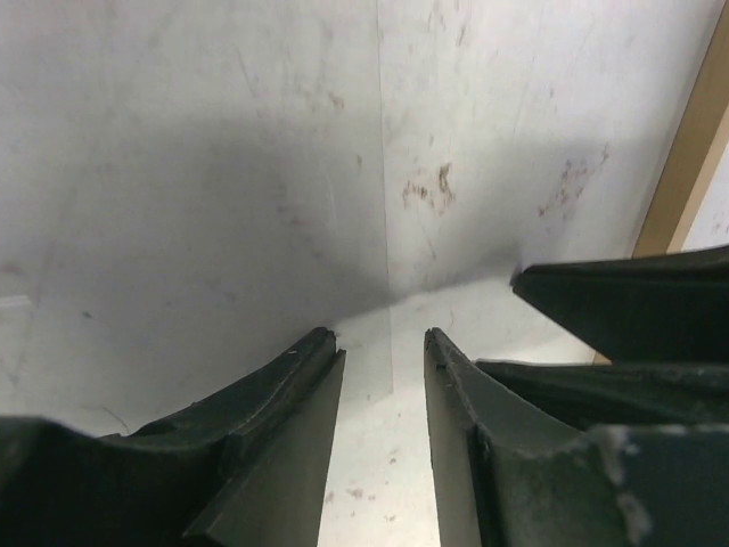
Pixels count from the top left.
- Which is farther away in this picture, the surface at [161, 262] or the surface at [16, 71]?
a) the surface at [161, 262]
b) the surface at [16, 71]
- a)
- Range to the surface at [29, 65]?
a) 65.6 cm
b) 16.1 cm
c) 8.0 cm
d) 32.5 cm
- c)
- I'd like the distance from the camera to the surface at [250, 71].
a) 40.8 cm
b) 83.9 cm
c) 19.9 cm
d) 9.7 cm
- d)
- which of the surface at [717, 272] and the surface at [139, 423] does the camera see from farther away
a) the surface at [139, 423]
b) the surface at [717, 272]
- b)
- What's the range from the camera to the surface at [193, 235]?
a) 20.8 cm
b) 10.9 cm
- b)
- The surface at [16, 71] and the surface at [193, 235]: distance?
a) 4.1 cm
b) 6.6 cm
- a)
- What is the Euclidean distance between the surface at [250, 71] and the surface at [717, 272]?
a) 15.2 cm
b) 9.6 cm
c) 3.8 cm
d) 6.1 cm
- a)
